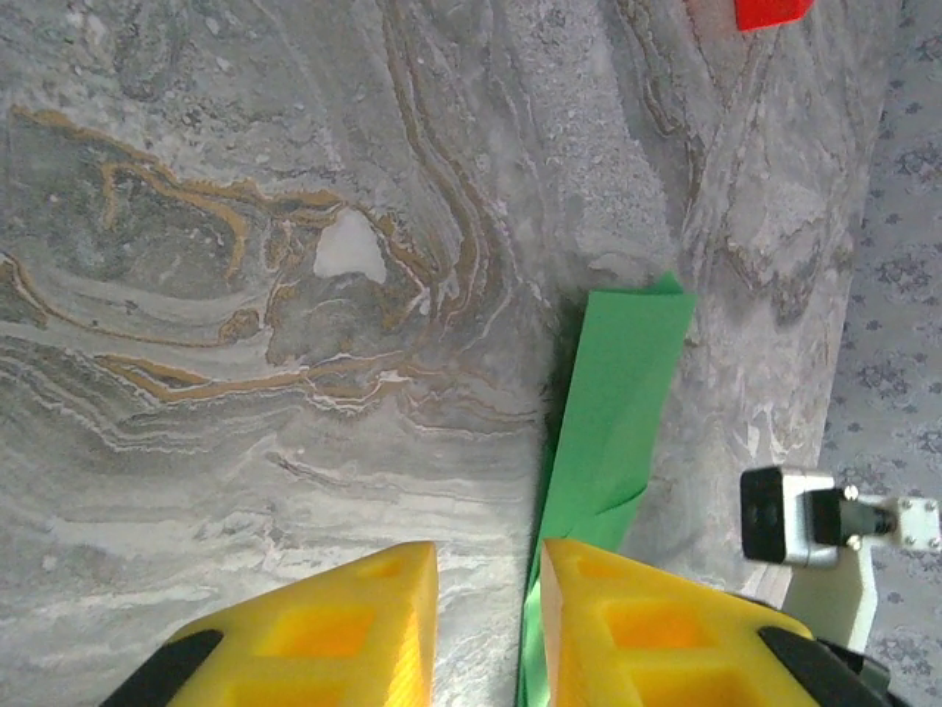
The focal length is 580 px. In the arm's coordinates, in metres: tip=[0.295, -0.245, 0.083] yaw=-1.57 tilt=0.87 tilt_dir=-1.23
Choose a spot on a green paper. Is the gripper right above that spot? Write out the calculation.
Green paper: pixel (633, 330)
Going straight down, the gripper lands at: (273, 465)
Error right in the image ≈ 0.160 m
Error up in the image ≈ 0.016 m
Image right, in the arm's axes = (cos(yaw), sin(yaw)) = (cos(-1.57), sin(-1.57)) = (0.001, -1.000)
Image up, in the arm's axes = (-sin(yaw), cos(yaw)) = (1.000, 0.001)
Move = error right × image right + error up × image up = 0.160 × (0.001, -1.000) + 0.016 × (1.000, 0.001) = (0.016, -0.160) m
Goal = tip + move = (0.295, -0.245) + (0.016, -0.160) = (0.311, -0.405) m
Distance to move = √(0.016² + (-0.160)²) = 0.161 m
Lined up (within 0.02 m)? 0.161 ≥ 0.02, so no
